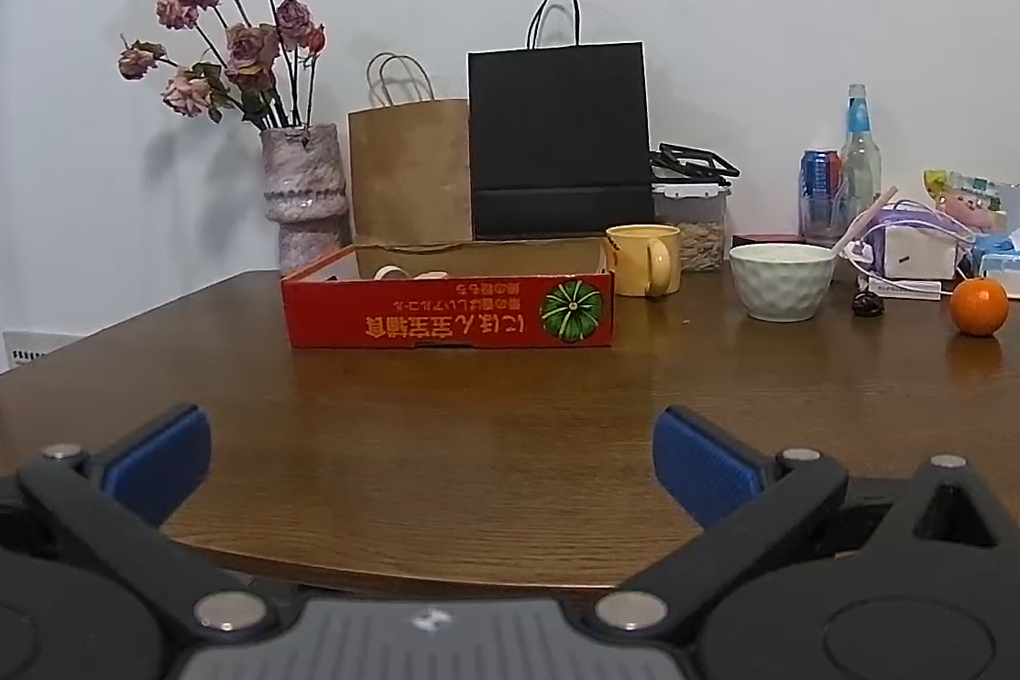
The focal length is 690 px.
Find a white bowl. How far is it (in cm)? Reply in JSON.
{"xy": [781, 281], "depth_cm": 63.4}
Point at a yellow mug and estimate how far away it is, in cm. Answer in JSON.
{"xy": [649, 252], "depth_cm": 79.9}
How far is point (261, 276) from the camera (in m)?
1.12
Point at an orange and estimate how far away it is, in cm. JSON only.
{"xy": [980, 301], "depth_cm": 50.8}
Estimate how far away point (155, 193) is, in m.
1.27
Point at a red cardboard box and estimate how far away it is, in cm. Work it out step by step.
Location: (506, 293)
Opposite edges: (283, 302), (612, 291)
Size in the image = sqrt((612 - 283)^2 + (302 - 291)^2) = 329 px
Actual size ≈ 32.9 cm
Distance from the camera = focal length * actual size / size in the image = 690 * 32.9 / 329 = 69.0 cm
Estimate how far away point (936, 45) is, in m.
0.85
